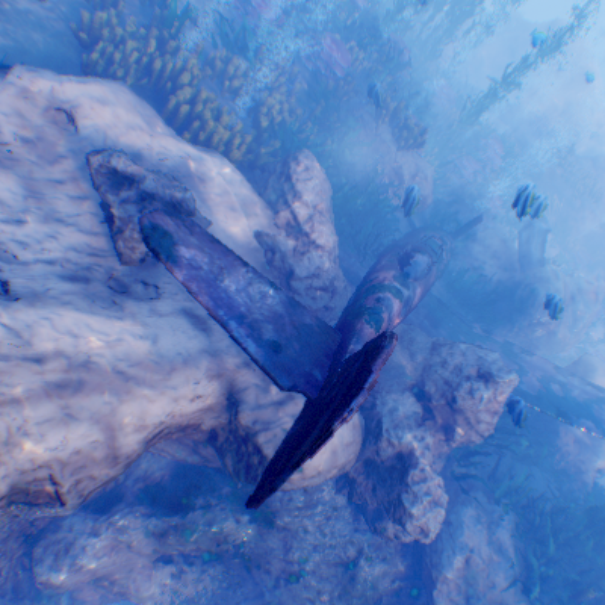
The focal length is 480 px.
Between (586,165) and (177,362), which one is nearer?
(177,362)

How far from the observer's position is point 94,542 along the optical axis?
7.33 meters

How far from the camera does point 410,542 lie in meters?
8.90

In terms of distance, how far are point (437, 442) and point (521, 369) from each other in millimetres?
3150

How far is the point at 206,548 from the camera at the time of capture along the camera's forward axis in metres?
7.99

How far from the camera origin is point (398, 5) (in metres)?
15.1

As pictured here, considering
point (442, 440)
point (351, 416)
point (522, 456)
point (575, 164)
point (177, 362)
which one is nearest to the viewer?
point (177, 362)

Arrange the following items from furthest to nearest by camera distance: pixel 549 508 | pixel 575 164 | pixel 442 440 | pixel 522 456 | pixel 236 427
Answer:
1. pixel 575 164
2. pixel 522 456
3. pixel 549 508
4. pixel 442 440
5. pixel 236 427

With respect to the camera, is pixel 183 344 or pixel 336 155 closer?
pixel 183 344

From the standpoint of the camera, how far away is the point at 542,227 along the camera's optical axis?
51.5 feet

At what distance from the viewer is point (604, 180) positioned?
71.0 feet

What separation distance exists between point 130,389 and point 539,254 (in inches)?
558

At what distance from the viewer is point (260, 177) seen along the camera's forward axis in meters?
10.1

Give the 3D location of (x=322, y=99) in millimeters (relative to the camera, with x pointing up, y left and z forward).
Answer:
(5370, -654, 13493)

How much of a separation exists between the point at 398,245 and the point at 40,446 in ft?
24.7

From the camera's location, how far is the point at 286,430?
5134mm

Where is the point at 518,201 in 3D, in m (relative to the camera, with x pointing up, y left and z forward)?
(1.66, -3.64, 7.87)

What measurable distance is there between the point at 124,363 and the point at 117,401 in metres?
0.42

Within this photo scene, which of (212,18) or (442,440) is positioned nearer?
(442,440)

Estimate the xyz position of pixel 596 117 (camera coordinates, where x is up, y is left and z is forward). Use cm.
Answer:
(1087, -1746, 2763)

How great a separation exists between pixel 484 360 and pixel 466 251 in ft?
28.0

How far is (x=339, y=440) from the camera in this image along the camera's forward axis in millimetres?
6871

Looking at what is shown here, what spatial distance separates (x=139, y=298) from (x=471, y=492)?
24.2 ft
